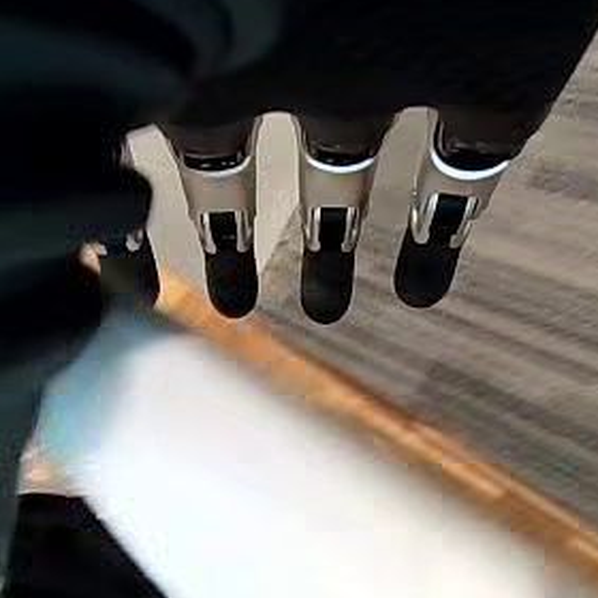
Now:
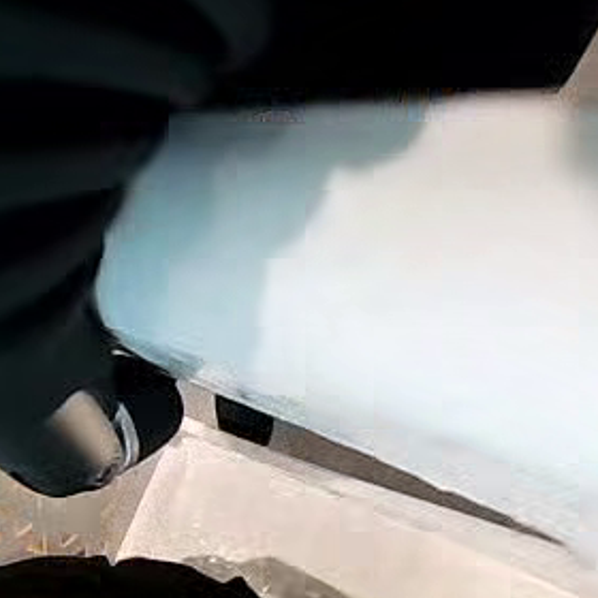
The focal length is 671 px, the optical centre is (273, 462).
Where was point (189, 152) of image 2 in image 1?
moved
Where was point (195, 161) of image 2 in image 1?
moved
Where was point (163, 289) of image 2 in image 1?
moved
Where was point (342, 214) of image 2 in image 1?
moved
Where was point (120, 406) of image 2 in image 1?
on the gripper
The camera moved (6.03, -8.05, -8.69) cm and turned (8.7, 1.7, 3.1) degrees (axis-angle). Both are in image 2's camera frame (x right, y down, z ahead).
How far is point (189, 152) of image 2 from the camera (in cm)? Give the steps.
In image 1: it moved, so can't triangulate
Depth by eye ≈ 7.3 cm
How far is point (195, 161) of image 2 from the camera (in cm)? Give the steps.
In image 1: it moved, so can't triangulate
Depth by eye ≈ 7.3 cm
